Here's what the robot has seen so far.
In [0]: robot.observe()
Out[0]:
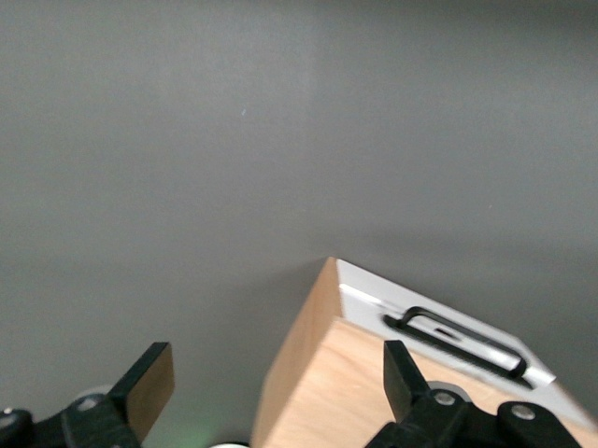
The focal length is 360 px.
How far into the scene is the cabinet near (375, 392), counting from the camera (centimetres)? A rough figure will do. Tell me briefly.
Looks like 39 cm.

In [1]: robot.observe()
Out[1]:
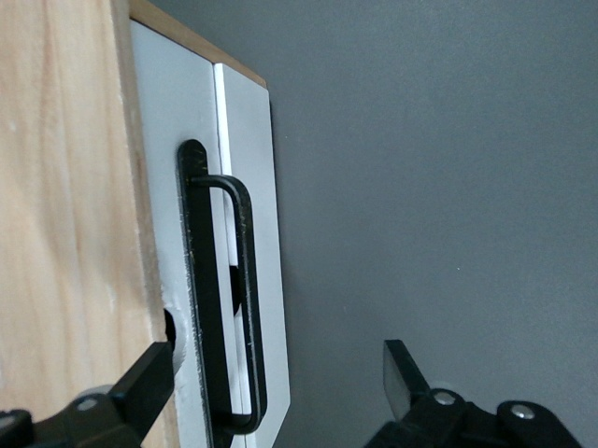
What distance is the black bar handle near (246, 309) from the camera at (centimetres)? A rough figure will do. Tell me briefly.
About 22 cm.

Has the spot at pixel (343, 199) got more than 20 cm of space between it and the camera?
Yes

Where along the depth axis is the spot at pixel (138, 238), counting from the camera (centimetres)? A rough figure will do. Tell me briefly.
Approximately 17 cm.

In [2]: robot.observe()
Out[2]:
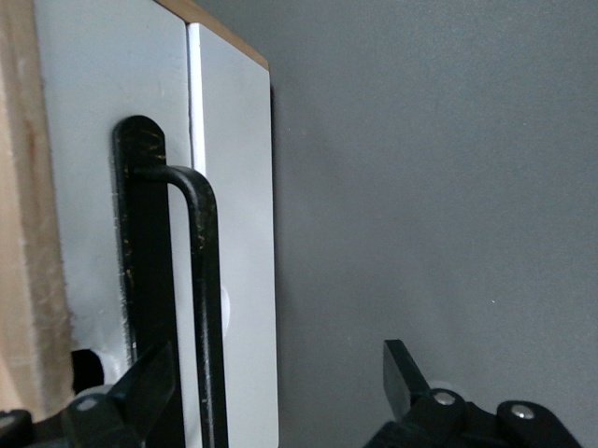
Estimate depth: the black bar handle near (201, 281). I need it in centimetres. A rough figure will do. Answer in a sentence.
I'd say 15 cm.

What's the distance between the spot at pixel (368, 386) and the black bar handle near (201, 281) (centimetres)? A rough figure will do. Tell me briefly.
Best guess: 22 cm.

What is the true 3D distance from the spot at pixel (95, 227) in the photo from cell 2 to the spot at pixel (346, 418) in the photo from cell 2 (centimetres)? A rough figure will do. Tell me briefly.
About 28 cm, straight-line.

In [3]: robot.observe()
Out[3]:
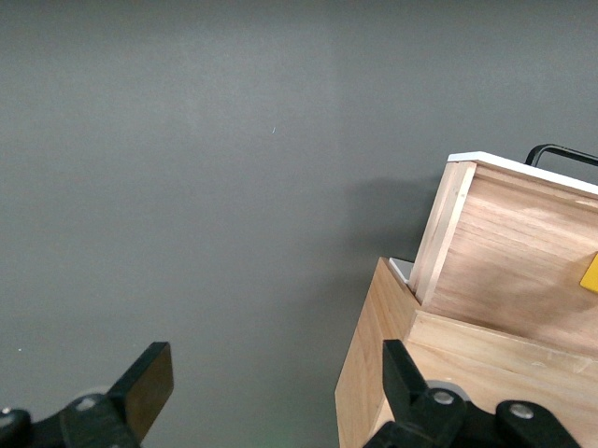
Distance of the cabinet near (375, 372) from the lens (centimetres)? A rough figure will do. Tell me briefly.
About 45 cm from the camera.

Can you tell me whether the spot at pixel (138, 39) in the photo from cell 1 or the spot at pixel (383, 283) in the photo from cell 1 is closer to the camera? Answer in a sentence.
That's the spot at pixel (138, 39) in the photo from cell 1.

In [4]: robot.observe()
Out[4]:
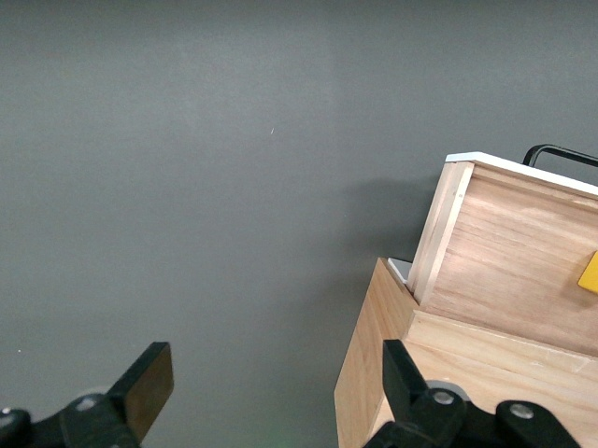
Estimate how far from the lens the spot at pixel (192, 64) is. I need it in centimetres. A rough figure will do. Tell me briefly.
Depth: 52 cm.

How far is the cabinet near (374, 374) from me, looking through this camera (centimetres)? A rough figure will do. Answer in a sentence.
I'd say 45 cm.

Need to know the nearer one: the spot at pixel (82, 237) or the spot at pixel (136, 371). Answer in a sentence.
Pretty sure it's the spot at pixel (136, 371).

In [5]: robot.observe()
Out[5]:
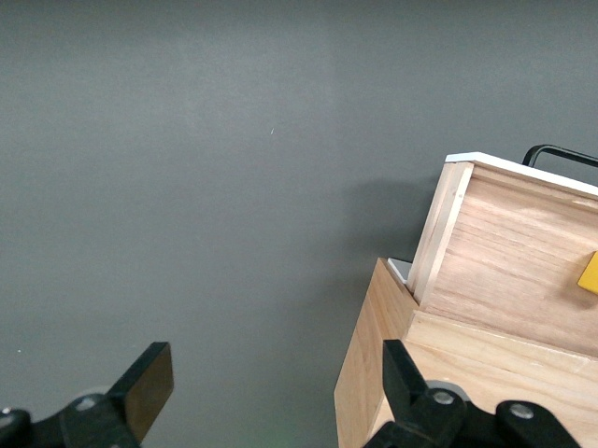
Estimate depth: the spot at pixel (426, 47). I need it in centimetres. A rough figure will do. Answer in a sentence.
Its depth is about 51 cm.

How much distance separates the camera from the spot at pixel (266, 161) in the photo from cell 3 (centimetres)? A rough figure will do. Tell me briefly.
Approximately 55 cm.

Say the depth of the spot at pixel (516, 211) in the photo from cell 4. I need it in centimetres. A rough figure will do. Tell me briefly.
Maybe 44 cm.

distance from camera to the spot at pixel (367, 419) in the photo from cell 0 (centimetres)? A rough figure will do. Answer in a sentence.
I'd say 40 cm.

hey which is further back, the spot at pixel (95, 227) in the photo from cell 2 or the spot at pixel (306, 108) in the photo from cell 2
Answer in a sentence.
The spot at pixel (306, 108) in the photo from cell 2 is more distant.

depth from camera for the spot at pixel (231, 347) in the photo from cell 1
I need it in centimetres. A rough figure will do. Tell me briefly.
Around 25 cm.

